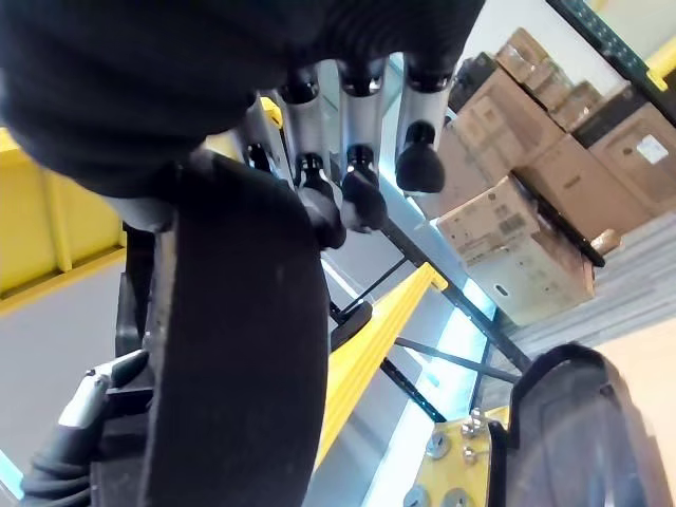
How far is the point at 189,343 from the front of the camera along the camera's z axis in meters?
0.077

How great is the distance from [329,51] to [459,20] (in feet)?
0.115

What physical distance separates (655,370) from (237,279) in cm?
55.8

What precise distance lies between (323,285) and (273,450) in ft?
0.157

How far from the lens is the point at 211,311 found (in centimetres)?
7.5

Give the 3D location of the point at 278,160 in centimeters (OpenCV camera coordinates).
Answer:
(-1.7, -4.4, 13.3)

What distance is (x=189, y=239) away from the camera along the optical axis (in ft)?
0.232

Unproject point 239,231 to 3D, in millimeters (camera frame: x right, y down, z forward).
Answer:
(-19, -9, 76)

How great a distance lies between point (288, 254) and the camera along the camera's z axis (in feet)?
0.278

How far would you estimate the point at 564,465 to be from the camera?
345 millimetres

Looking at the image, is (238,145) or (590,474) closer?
(238,145)

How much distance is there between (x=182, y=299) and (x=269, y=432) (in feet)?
0.145

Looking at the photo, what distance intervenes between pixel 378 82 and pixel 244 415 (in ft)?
0.360

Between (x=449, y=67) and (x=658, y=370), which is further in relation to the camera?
(x=658, y=370)

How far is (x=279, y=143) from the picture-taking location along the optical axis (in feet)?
0.436

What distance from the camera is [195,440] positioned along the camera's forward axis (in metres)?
0.085

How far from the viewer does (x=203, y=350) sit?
78 mm

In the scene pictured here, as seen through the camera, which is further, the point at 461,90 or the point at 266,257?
the point at 461,90

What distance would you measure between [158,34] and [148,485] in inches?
3.99

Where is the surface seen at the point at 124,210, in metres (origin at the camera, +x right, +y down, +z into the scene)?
(-0.047, -0.014, 0.080)

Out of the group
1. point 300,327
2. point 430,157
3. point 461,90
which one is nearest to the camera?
point 300,327

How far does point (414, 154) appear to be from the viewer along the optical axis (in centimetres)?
12.7

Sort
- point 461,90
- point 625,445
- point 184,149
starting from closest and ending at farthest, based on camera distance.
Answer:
point 184,149 → point 625,445 → point 461,90
